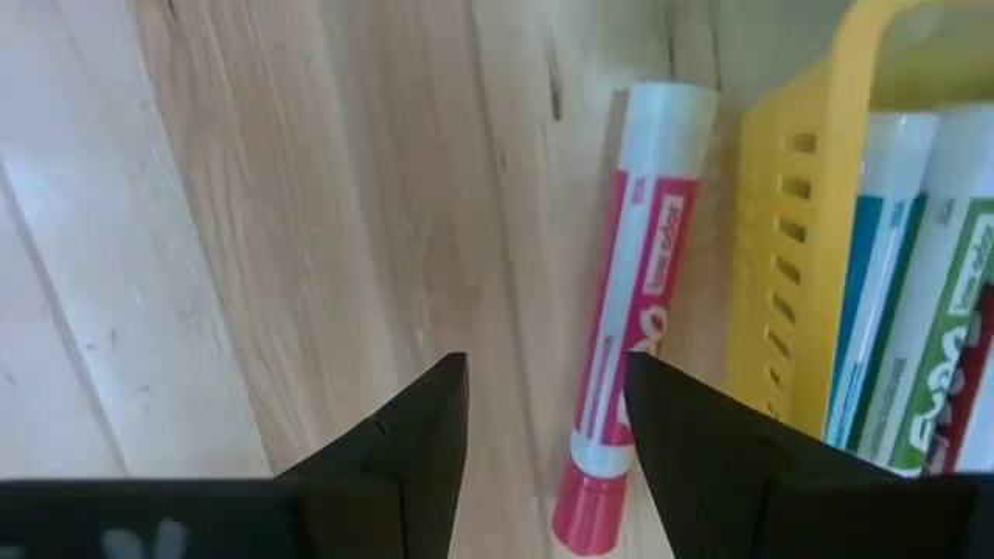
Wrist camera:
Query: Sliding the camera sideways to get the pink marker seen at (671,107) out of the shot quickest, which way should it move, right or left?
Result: Left
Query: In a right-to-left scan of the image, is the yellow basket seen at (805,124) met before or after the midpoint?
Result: Before
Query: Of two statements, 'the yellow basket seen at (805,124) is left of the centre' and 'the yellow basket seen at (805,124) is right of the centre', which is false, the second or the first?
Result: The first
